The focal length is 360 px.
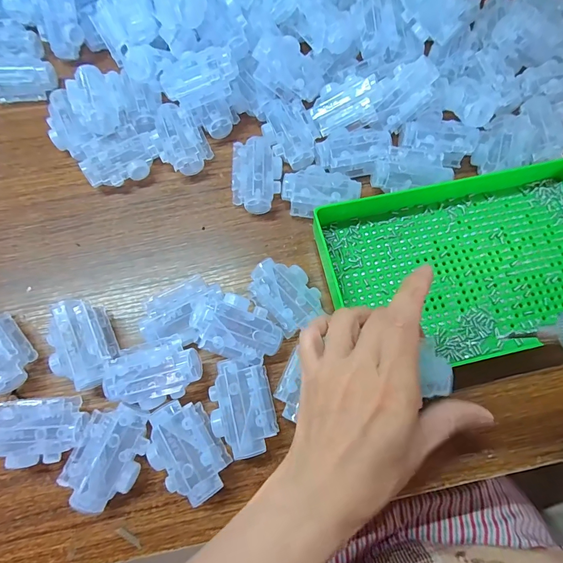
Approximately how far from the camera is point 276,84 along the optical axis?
35.0 centimetres

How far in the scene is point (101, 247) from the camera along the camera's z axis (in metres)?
0.326

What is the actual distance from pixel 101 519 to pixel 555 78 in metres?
0.553

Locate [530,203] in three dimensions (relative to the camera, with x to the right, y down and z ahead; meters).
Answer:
(0.228, -0.071, 0.330)

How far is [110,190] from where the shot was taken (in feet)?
1.134

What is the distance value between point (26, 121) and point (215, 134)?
0.646 ft

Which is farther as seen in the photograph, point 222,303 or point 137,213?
point 137,213

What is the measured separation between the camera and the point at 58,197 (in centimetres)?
34.3

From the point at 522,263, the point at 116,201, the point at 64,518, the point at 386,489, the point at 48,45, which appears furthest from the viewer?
the point at 48,45

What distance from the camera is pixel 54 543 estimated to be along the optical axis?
0.254 m

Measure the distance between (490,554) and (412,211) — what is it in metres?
0.316

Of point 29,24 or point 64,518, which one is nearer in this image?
point 64,518

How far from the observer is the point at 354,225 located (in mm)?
323

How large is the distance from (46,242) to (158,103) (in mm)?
168

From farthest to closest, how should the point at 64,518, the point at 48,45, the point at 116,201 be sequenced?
1. the point at 48,45
2. the point at 116,201
3. the point at 64,518

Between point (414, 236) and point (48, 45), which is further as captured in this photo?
point (48, 45)

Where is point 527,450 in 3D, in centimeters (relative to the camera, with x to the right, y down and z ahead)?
(18.7, 12.9, 27.5)

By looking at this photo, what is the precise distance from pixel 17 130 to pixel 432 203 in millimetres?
414

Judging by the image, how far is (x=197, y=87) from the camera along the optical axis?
32.4 cm

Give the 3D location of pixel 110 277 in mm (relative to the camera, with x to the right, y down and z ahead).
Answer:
(-150, -3, 318)

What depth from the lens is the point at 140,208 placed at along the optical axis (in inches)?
13.36

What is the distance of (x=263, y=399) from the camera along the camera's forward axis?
0.864ft

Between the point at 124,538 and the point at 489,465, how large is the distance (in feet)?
0.894
